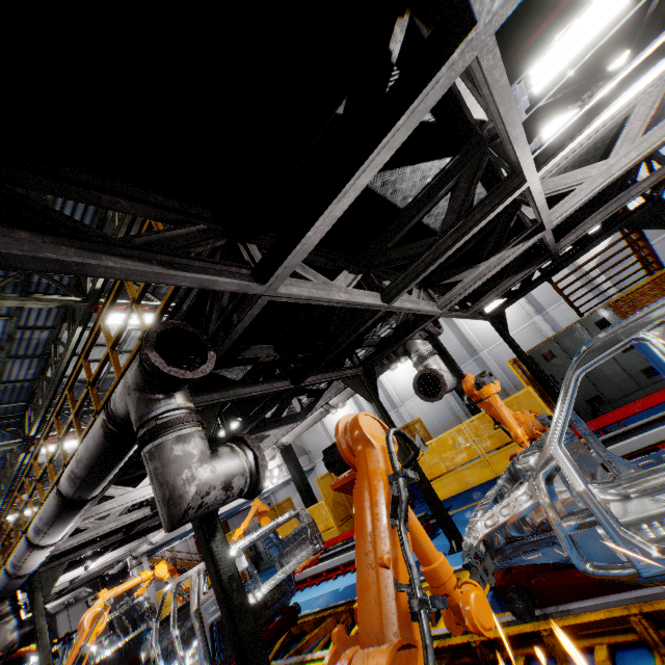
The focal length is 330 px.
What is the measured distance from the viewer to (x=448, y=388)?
5.84m

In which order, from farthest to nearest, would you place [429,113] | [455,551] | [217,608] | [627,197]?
[627,197] → [455,551] → [217,608] → [429,113]

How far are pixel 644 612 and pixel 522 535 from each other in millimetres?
805

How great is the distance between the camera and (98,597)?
6000mm

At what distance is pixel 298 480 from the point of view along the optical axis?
14000 millimetres

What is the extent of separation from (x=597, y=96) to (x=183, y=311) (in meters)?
4.31

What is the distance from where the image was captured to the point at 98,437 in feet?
10.9

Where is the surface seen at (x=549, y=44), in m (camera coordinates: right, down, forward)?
(1.63, -2.17, 2.51)

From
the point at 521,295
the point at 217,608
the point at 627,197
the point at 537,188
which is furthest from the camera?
the point at 521,295

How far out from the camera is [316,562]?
905 centimetres

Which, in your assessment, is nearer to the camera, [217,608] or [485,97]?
[485,97]

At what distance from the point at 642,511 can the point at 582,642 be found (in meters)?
1.36

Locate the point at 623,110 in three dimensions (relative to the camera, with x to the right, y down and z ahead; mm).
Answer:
(3784, -2880, 4316)

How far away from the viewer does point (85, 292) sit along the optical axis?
797 centimetres

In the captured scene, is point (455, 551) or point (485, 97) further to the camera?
point (455, 551)

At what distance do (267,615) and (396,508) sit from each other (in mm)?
6104

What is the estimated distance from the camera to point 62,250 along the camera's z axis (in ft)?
5.33

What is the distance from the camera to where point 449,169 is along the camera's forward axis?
147 inches

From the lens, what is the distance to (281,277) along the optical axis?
2543 millimetres

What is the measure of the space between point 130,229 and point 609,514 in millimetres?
8207

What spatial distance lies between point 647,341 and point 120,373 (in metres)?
5.47

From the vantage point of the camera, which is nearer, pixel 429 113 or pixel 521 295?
pixel 429 113

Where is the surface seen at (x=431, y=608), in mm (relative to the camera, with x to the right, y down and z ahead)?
(439, 1219, 1470)
